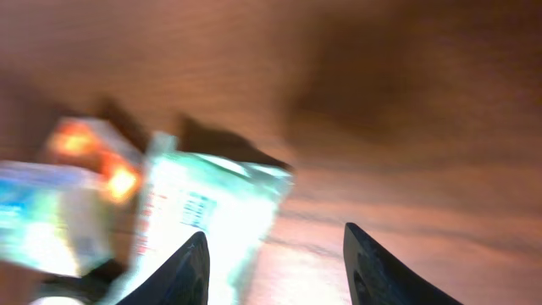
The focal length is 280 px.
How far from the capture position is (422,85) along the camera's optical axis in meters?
0.14

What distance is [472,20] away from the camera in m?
0.14

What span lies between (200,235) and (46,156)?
7.78 inches

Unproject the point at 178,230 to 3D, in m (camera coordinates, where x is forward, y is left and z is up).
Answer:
(0.147, 0.048, -0.043)

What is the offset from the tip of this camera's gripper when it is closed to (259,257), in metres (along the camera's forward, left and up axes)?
(0.077, 0.005, -0.031)

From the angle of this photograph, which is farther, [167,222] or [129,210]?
[129,210]

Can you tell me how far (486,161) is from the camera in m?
0.14

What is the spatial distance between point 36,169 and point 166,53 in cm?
10.5

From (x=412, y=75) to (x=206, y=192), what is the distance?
4.94 inches

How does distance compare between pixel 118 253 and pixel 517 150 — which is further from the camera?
pixel 118 253

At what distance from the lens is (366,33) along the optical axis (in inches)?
5.87

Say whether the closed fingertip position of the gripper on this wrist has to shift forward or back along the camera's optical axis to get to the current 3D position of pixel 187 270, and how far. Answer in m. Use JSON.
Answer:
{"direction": "back", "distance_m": 0.020}

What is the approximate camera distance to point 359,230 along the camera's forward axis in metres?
0.09

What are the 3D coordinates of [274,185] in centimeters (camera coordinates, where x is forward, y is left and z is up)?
(15.5, -0.4, -1.9)

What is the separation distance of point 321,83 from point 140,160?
127 mm

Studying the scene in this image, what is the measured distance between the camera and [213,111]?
6.88 inches

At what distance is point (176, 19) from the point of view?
178 mm

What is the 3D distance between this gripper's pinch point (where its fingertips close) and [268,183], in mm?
62

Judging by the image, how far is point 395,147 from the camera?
0.486ft

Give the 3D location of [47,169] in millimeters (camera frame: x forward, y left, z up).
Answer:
(163, 132, -11)

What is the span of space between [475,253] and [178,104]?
0.626 ft

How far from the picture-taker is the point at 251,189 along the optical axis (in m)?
0.15

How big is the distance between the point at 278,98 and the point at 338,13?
2.25 inches

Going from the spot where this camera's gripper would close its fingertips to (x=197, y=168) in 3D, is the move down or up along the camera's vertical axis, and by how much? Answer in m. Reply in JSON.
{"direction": "up", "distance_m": 0.026}

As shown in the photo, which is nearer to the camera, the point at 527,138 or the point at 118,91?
the point at 527,138
